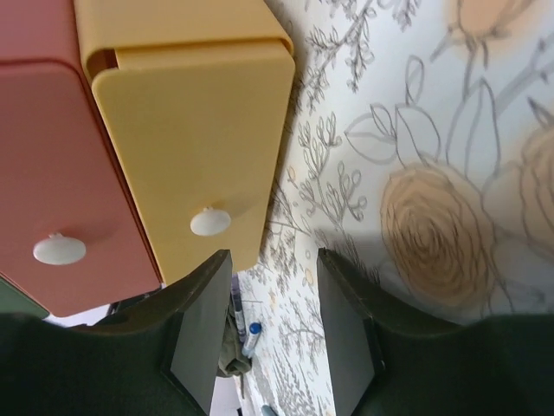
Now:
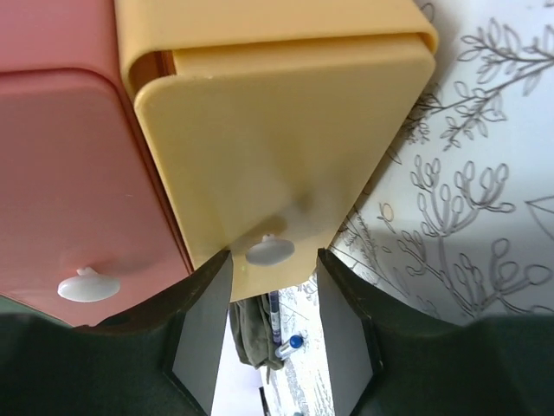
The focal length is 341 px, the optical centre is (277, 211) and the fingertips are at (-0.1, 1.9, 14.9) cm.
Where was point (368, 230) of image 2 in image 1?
[284, 193]
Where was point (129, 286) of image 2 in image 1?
[94, 252]
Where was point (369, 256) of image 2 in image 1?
[287, 216]
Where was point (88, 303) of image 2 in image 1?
[59, 266]
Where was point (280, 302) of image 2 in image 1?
[242, 299]
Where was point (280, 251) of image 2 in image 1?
[218, 220]
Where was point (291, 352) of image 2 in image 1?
[254, 343]
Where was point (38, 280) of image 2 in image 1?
[16, 245]
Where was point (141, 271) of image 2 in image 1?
[100, 238]
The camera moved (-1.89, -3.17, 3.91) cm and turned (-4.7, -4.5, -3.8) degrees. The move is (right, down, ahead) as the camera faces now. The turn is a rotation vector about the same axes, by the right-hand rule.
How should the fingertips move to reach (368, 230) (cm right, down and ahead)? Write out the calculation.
In image 1: (284, 193)
Lens distortion: small
With the camera's turn undone = (284, 193) rotated by (4.7, 4.5, 3.8) degrees = (313, 166)
Parallax in y = 166 − 230 = -64 px
Pixels from centre = 166 − 211 = -45 px
Depth = (focal length × move down − pixels from centre × move ahead) ÷ parallax = (341 × (-3.17) − (-45) × 3.91) ÷ (-64) = (-1080.97 − (-175.95)) ÷ (-64) = -905.02 ÷ (-64) = 14.1 cm
Right of the camera = (x − centre x) × depth ÷ focal length = (368 − 277) × 14.1 ÷ 341 = 3.8 cm
Down from the camera = (y − centre y) × depth ÷ focal length = (230 − 211) × 14.1 ÷ 341 = 0.8 cm
Offset = (right, down, depth) − fingertips = (3.8, 0.8, 14.1) − (-0.1, 1.9, 14.9) = (3.9, -1.1, -0.8) cm
Between the fingers? maybe
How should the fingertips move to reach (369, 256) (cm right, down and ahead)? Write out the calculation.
In image 1: (287, 216)
Lens distortion: small
With the camera's turn undone = (287, 216) rotated by (4.7, 4.5, 3.8) degrees = (315, 190)
Parallax in y = 190 − 256 = -66 px
Pixels from centre = 190 − 211 = -21 px
Depth = (focal length × move down − pixels from centre × move ahead) ÷ parallax = (341 × (-3.17) − (-21) × 3.91) ÷ (-66) = (-1080.97 − (-82.11)) ÷ (-66) = -998.86 ÷ (-66) = 15.1 cm
Right of the camera = (x − centre x) × depth ÷ focal length = (369 − 277) × 15.1 ÷ 341 = 4.1 cm
Down from the camera = (y − centre y) × depth ÷ focal length = (256 − 211) × 15.1 ÷ 341 = 2.0 cm
Offset = (right, down, depth) − fingertips = (4.1, 2.0, 15.1) − (-0.1, 1.9, 14.9) = (4.2, 0.1, 0.2) cm
Between the fingers? maybe
